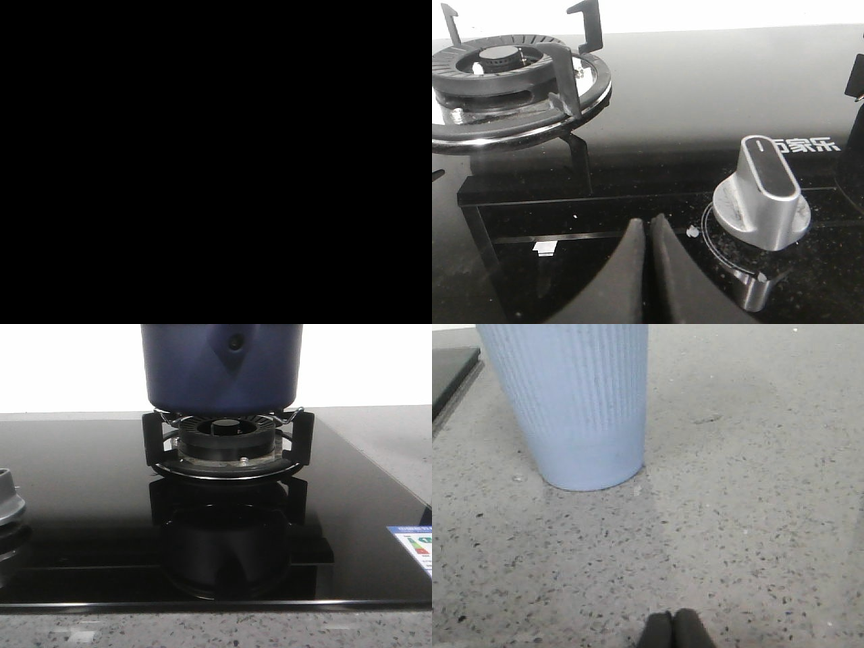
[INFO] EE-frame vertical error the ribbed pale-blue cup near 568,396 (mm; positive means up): +55
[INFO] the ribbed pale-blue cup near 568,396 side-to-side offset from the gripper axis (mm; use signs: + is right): -45
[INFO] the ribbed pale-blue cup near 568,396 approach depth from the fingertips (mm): 98
